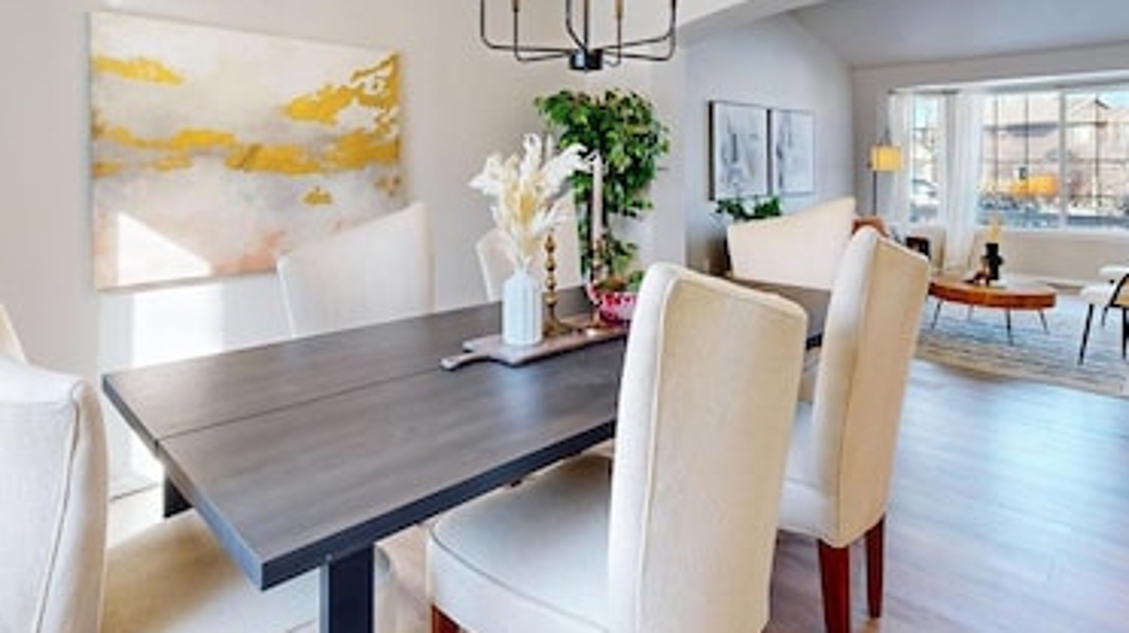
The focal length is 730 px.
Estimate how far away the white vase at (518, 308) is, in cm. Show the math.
Endpoints: (520, 269), (520, 348)
Real size ~ 19.3 cm
Apparent size = 348 - 269 = 79 px
Depth = focal length * real size / apparent size = 730 * 19.3 / 79 = 178.3 cm
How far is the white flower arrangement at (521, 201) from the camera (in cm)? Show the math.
Endpoints: (578, 143), (517, 269)
Real size ~ 33.9 cm
Apparent size = sqrt((578 - 517)**2 + (269 - 143)**2) = 140 px
Depth = focal length * real size / apparent size = 730 * 33.9 / 140 = 176.8 cm
